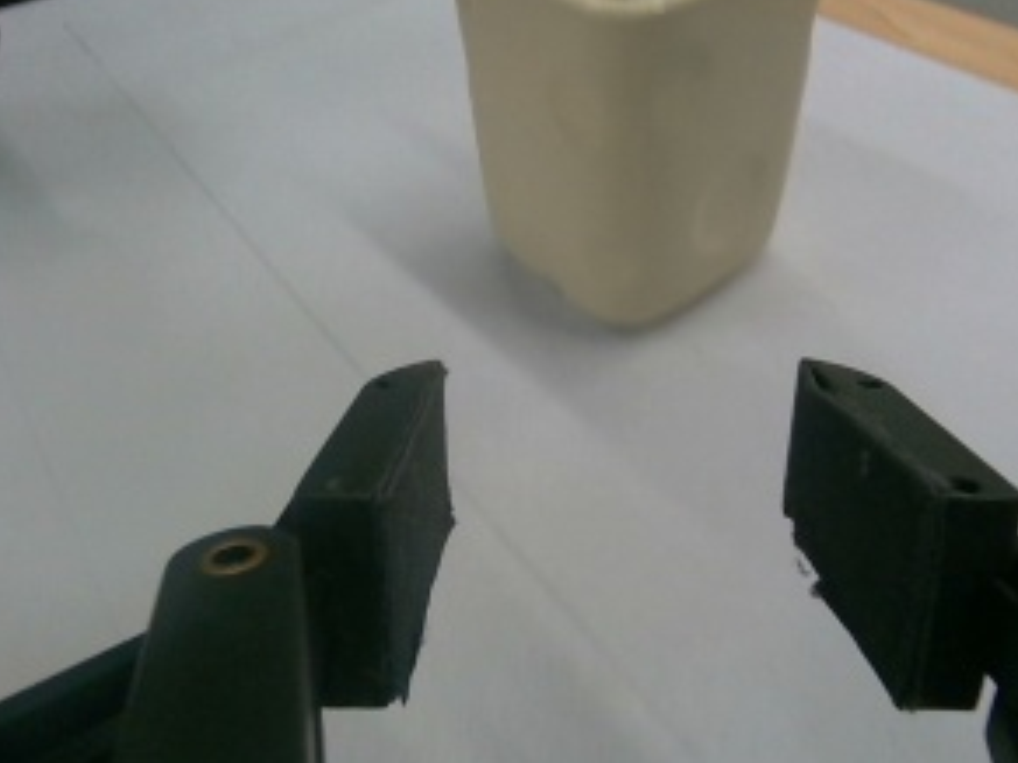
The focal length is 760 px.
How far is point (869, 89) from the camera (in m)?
0.34
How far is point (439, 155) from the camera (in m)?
0.32
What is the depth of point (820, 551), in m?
0.09
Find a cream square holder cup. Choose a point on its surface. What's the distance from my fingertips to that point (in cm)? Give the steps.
Where the fingertips would meet: pixel (611, 421), depth ≈ 11.2 cm
Cream square holder cup: pixel (638, 89), depth ≈ 17.7 cm
Forward = object depth − fingertip depth = 17.7 − 11.2 = 6.5 cm
Right of the fingertips ≈ 1.1 cm
Down from the fingertips ≈ -7.4 cm
Straight-line distance = √(forward² + right² + down²) = √(6.5² + 1.1² + (-7.4)²) = 9.9 cm
